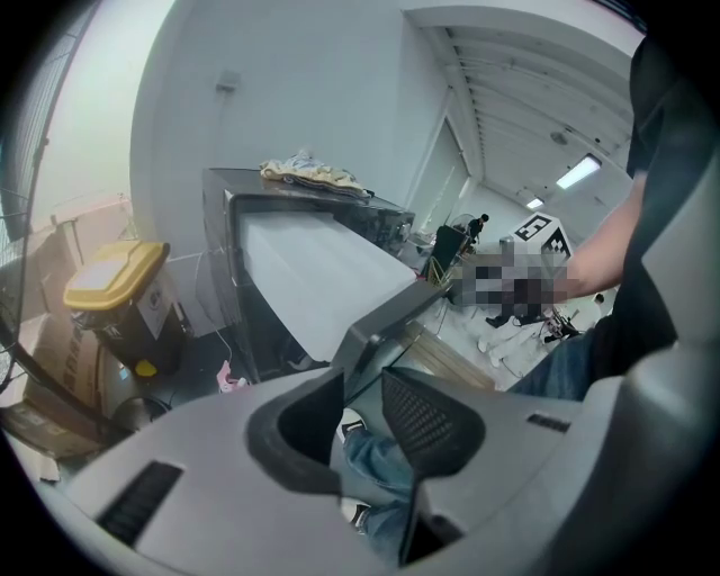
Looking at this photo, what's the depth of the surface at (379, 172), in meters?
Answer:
About 1.330 m.
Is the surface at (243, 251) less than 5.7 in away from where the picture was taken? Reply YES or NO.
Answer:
NO
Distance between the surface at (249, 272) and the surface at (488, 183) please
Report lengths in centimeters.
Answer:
My estimate is 617.4 cm.
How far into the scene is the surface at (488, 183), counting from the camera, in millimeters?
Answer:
The surface at (488, 183) sits about 3871 mm away.
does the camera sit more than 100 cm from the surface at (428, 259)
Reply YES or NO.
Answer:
YES
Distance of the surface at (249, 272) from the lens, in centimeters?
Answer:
Approximately 22.4 cm.
